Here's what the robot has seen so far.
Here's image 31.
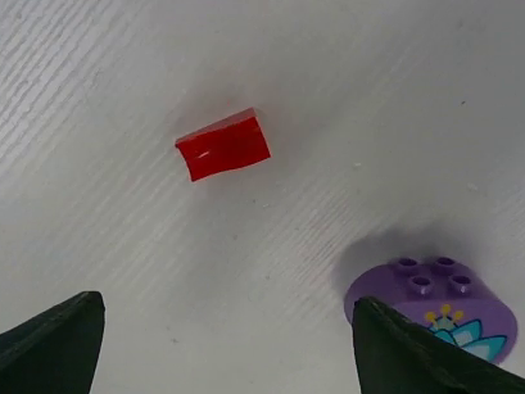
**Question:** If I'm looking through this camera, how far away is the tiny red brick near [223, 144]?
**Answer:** 7.2 inches

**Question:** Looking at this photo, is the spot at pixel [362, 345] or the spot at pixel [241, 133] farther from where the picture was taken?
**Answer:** the spot at pixel [241, 133]

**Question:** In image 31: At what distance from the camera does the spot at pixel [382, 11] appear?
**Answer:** 7.2 inches

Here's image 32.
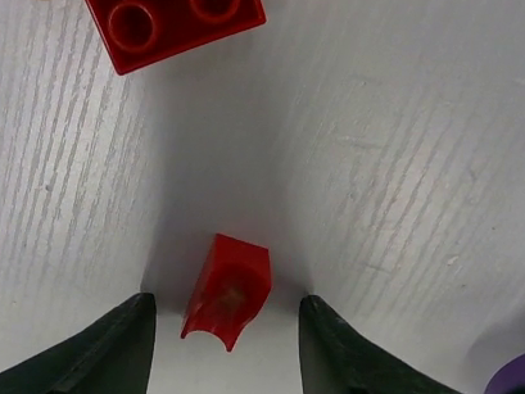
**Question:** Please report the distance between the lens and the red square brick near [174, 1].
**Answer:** 3.7 inches

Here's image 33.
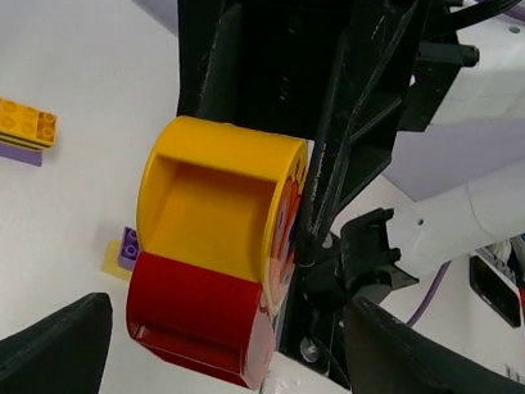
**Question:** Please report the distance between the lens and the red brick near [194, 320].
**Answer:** 4.4 inches

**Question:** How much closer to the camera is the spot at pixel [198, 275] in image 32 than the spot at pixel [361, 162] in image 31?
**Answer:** 2.4 inches

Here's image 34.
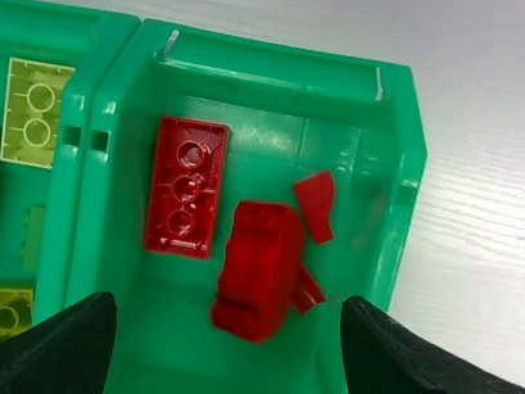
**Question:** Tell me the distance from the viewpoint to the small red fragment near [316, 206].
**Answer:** 9.9 inches

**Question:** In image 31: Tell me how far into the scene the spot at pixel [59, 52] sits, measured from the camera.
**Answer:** 7.0 inches

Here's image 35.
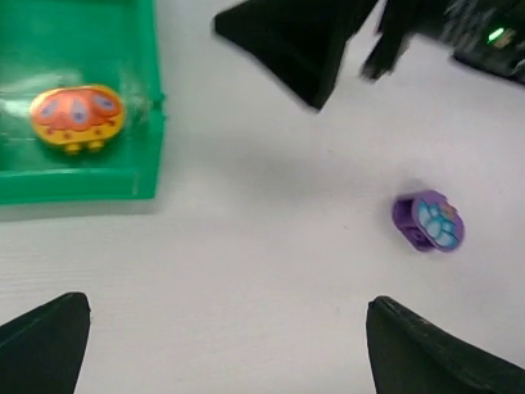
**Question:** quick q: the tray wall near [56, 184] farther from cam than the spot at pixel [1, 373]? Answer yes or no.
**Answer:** yes

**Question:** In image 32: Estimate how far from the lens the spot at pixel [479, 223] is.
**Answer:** 5.4 inches

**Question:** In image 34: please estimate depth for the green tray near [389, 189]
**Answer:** 7.3 inches

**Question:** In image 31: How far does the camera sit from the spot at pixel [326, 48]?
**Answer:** 7.3 inches

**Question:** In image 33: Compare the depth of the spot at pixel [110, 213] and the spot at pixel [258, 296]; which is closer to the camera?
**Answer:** the spot at pixel [258, 296]

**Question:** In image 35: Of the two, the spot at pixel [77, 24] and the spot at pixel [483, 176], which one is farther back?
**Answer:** the spot at pixel [483, 176]

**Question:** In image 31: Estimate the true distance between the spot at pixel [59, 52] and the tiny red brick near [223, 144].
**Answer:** 2.6 inches

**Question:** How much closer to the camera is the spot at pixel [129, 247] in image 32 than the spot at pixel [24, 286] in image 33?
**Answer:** 10.1 inches

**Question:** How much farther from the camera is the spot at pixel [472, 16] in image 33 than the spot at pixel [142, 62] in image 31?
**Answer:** 3.4 inches

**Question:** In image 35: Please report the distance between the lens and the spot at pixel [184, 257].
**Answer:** 15.5 inches

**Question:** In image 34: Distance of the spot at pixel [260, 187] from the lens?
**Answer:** 10.1 inches

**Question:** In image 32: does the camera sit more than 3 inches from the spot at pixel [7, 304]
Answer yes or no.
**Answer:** yes

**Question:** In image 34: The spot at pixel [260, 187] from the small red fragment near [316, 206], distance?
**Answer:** 1.2 inches

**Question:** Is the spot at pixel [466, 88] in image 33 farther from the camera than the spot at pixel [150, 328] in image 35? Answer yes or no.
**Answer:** no

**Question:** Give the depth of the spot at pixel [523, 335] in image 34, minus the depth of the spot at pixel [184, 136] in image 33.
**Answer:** 5.9 inches

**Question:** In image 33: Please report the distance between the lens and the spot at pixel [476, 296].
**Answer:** 34.8 inches

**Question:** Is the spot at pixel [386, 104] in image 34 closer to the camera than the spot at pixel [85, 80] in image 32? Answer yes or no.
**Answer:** no

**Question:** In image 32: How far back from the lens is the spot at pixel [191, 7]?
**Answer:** 3.6 inches

